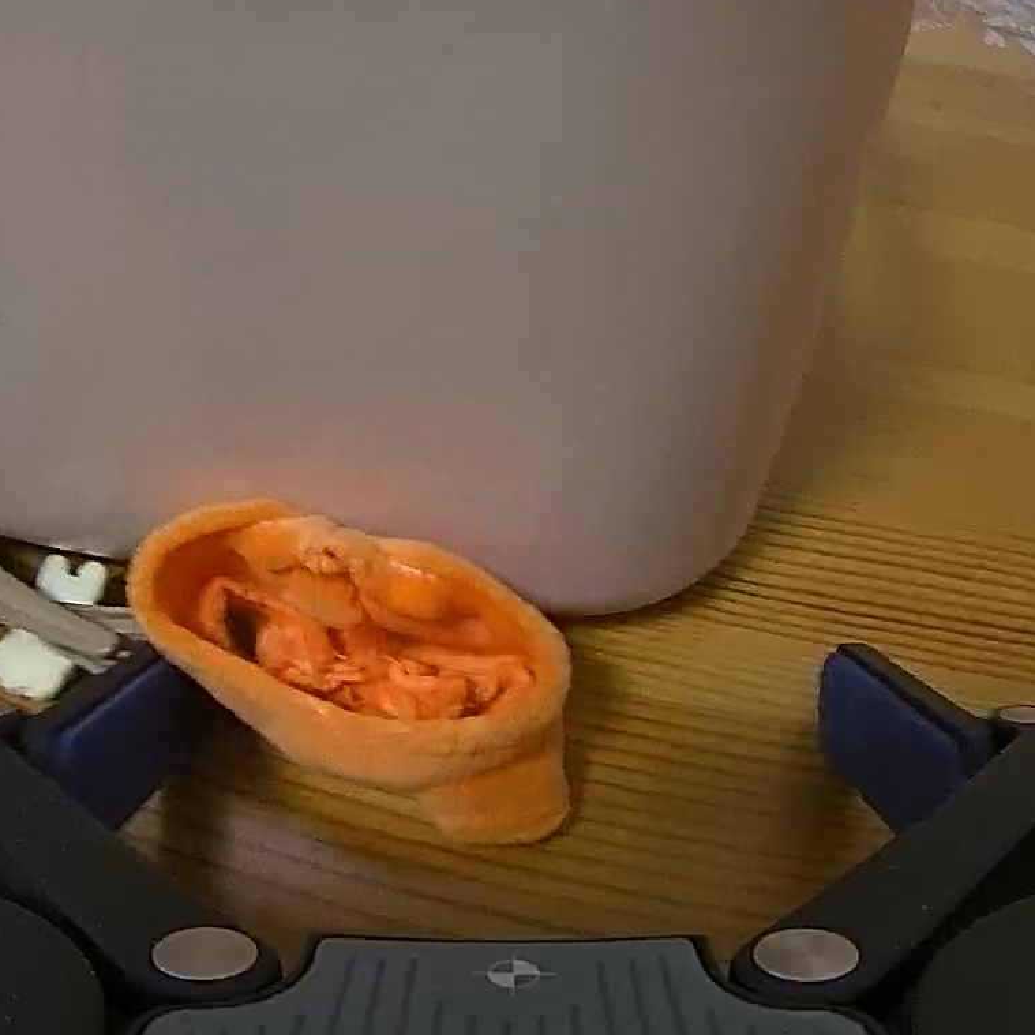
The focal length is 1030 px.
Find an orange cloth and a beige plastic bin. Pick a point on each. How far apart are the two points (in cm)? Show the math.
Orange cloth: at (378, 662), depth ≈ 13.5 cm
Beige plastic bin: at (370, 127), depth ≈ 9.6 cm
Offset across the image ≈ 6.1 cm
Depth offset = 13.5 − 9.6 = 3.9 cm
Distance = √(offset across the image² + depth offset²) = √(6.1² + 3.9²) = 7.2 cm
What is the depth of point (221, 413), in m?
0.130
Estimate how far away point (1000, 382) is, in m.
0.216
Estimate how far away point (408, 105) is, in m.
0.093
